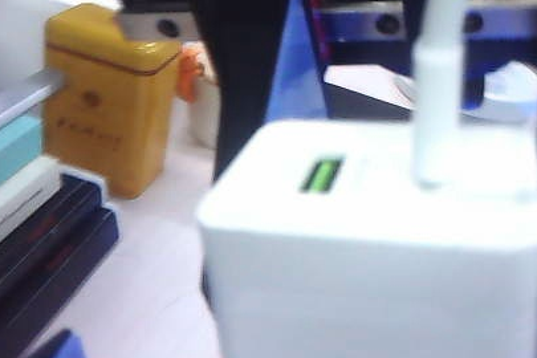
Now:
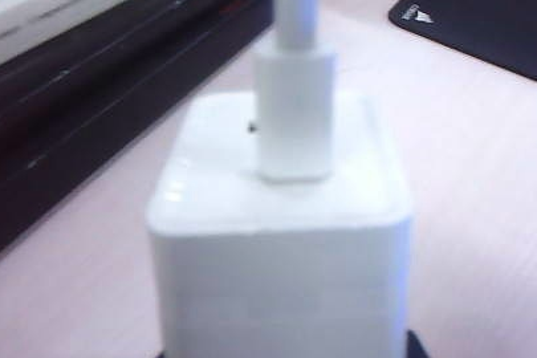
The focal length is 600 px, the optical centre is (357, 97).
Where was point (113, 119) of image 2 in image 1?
out of view
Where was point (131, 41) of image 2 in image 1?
out of view
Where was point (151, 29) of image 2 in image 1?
out of view
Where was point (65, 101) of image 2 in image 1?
out of view
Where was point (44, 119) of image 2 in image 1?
out of view
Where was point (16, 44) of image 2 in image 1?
out of view
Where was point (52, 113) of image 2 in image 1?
out of view
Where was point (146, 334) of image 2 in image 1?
out of view
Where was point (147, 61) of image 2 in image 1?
out of view
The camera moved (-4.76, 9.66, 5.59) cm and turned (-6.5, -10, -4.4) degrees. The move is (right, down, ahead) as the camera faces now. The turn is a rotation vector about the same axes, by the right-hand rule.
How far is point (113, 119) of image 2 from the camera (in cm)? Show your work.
In image 1: out of view, so can't triangulate
Depth ≈ 27.0 cm
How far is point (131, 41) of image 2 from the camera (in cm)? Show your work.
In image 1: out of view, so can't triangulate
Depth ≈ 28.5 cm
